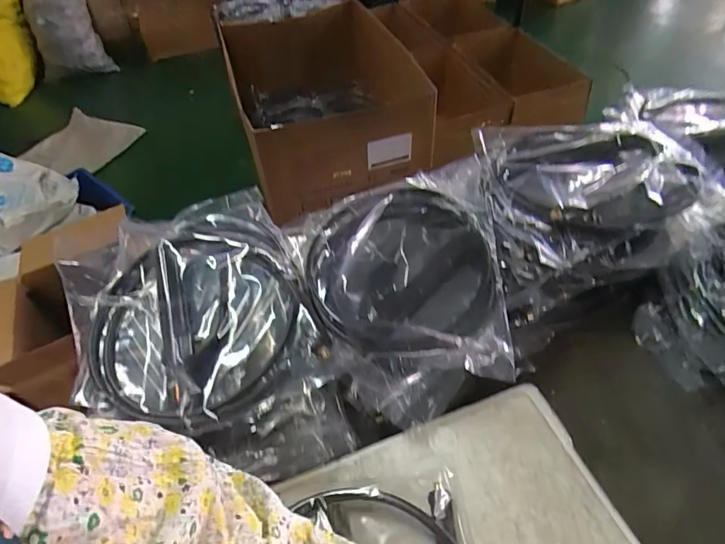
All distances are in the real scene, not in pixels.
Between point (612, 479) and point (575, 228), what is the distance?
0.280 metres

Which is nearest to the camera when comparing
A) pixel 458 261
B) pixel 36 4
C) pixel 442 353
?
pixel 442 353

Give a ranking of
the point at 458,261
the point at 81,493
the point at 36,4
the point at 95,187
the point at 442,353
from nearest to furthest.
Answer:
the point at 81,493
the point at 442,353
the point at 458,261
the point at 95,187
the point at 36,4

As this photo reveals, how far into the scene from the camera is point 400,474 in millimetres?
447

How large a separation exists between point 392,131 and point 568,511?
1207 millimetres

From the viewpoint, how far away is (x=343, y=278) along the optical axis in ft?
1.663

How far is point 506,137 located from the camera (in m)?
0.695

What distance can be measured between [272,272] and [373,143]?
1.010m

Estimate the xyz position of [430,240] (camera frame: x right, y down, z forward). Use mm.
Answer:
(82, -37, 548)

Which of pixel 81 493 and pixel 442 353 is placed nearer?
pixel 81 493

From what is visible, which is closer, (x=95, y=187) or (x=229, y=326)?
(x=229, y=326)

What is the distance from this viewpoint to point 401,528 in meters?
0.424

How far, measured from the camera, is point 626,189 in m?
0.553

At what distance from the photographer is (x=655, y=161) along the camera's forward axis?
0.591 m

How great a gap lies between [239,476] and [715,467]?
0.521 m

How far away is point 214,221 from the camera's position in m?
0.551

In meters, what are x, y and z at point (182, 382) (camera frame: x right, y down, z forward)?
(-0.172, 0.106, 0.437)

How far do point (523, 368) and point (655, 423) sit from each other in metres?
0.168

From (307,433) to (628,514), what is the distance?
337 mm

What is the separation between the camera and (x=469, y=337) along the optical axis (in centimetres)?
46.3

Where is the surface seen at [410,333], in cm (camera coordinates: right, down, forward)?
(4.9, 6.2, 46.0)

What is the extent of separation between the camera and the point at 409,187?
1.990 feet

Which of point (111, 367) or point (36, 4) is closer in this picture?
point (111, 367)
